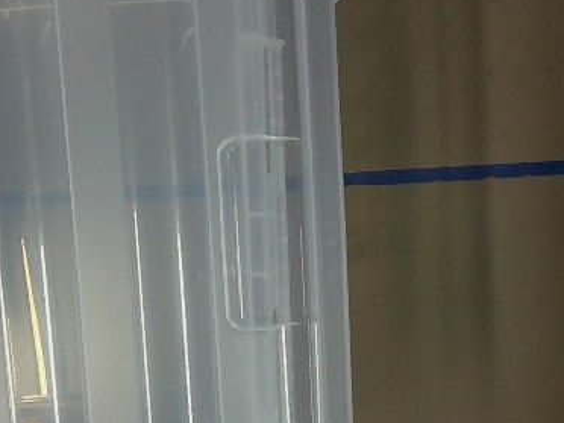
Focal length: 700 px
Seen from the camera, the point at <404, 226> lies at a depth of 48.7 cm.
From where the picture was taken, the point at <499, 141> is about 48.4 cm away.
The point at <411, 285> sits 48.9 cm from the camera.
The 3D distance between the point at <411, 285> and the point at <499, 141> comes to 11.5 cm.
